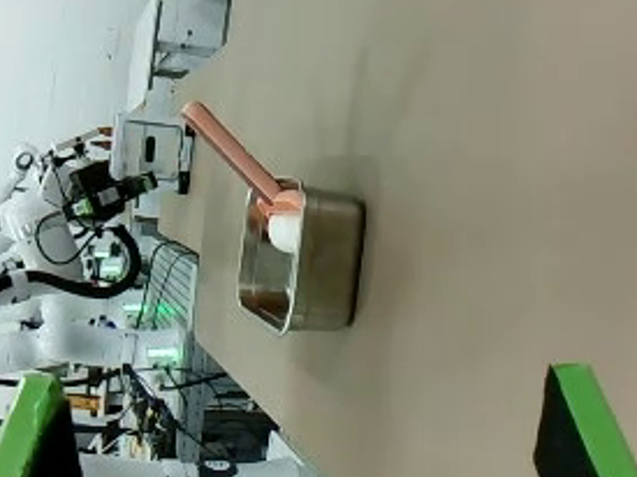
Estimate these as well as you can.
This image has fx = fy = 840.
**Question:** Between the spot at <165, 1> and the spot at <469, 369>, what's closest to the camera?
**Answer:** The spot at <469, 369>.

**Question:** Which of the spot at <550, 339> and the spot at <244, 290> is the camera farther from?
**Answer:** The spot at <244, 290>.

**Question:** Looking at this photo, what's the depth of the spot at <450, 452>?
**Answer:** About 50.1 centimetres.

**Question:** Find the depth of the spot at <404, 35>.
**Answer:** About 63.3 centimetres.

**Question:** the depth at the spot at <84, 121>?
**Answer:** About 515.7 centimetres.

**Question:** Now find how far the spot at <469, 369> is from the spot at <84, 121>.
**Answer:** About 498.6 centimetres.

